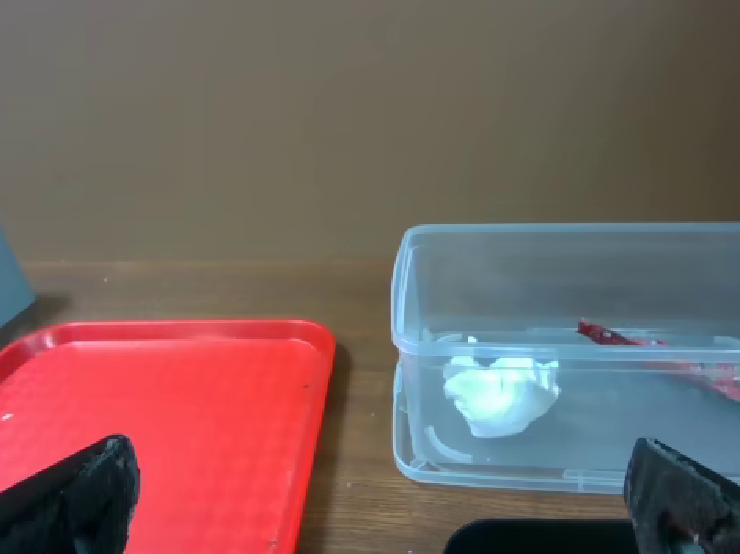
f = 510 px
Going straight from the red tray located at (120,404) to the tub located at (638,244) covers 44 centimetres.
The segment joining the spot at pixel (659,167) and the spot at pixel (52,68) has a length of 68 centimetres.
The spot at pixel (659,167) sits 54 centimetres from the camera.
In this image, the depth of the tub located at (638,244) is roughly 41 centimetres.
Of the red tray located at (120,404) and the spot at pixel (448,302), the one farther from the camera is the spot at pixel (448,302).
The 3D distance between the spot at pixel (616,65) and the spot at pixel (76,19) comes to 57 centimetres.
The distance between the lens and the spot at pixel (52,68) is 58 centimetres.
